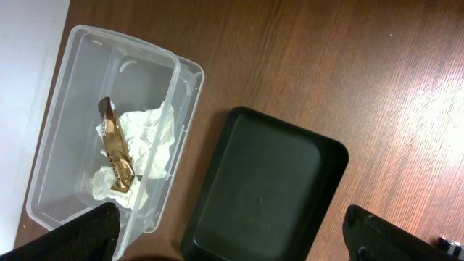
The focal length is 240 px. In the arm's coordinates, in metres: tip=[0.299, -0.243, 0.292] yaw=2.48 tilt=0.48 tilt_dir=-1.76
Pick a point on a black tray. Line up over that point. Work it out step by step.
Black tray: at (278, 165)
Where the gripper would land: (272, 149)
Error right in the image ≈ 0.009 m
Error up in the image ≈ -0.026 m
Image right, in the arm's axes = (cos(yaw), sin(yaw)) = (cos(2.48), sin(2.48)) = (-0.789, 0.614)
Image up, in the arm's axes = (-sin(yaw), cos(yaw)) = (-0.614, -0.789)
Move = error right × image right + error up × image up = 0.009 × (-0.789, 0.614) + (-0.026) × (-0.614, -0.789) = (0.009, 0.026) m
Target = tip + move = (0.299, -0.243) + (0.009, 0.026) = (0.308, -0.217) m
Length of the move = √(0.009² + 0.026²) = 0.028 m
Lined up before the move (within 0.02 m)? 0.028 ≥ 0.02, so no
